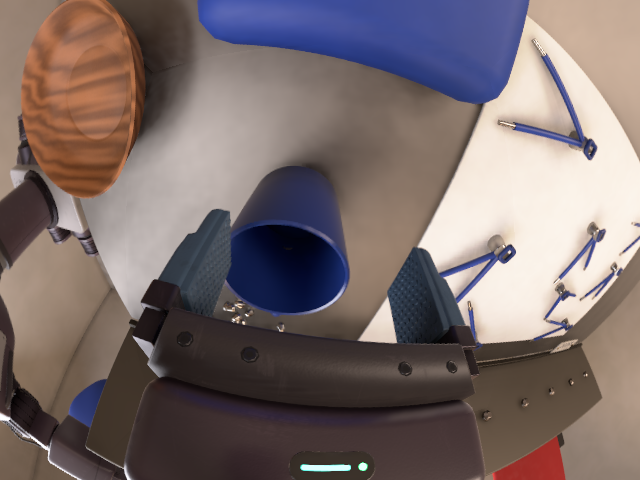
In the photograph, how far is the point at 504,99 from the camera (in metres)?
0.15

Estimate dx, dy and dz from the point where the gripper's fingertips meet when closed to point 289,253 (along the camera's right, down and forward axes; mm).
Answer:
(-28, 4, 102)

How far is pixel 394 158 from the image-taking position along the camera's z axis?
0.663 feet

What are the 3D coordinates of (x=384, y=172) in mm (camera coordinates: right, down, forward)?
(58, -60, 211)

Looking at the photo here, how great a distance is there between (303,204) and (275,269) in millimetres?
85

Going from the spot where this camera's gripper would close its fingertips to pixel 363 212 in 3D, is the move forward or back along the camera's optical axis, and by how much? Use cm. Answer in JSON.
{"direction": "forward", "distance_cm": 10.6}

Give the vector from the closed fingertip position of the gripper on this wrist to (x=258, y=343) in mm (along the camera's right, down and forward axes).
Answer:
(-15, 18, -72)

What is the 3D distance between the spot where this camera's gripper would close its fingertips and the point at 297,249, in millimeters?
109

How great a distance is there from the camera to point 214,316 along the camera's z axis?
36.0cm

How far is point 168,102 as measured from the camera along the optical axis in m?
0.17

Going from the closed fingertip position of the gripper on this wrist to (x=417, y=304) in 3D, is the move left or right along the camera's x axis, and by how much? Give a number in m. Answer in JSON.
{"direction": "right", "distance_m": 0.047}

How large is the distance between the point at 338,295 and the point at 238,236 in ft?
0.29

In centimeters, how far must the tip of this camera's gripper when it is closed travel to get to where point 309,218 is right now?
2.3

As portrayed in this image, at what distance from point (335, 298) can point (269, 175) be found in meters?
0.11

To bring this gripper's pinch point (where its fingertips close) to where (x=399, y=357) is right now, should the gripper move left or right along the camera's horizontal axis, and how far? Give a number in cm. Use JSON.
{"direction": "right", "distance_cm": 2.4}

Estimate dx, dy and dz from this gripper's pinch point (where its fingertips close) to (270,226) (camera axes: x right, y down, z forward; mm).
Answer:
(-48, -22, 112)

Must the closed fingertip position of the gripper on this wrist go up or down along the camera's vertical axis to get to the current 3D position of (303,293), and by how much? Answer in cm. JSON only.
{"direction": "down", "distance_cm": 3.4}

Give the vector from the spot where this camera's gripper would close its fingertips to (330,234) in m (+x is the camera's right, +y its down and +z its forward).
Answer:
(0.007, -0.012, 0.011)

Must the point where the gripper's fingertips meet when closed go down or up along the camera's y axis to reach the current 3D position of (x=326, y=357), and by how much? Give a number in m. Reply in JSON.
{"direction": "down", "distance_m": 0.022}

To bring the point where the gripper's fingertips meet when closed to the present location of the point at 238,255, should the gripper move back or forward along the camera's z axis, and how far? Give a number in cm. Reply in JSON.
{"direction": "forward", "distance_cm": 5.4}
